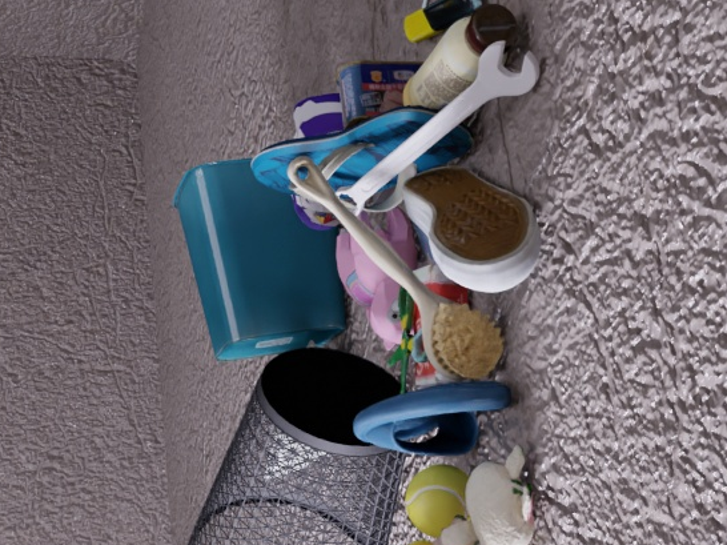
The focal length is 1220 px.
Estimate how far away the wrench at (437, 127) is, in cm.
104.8
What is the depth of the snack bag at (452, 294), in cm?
113.1
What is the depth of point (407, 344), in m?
1.132
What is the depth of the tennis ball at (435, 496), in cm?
108.7
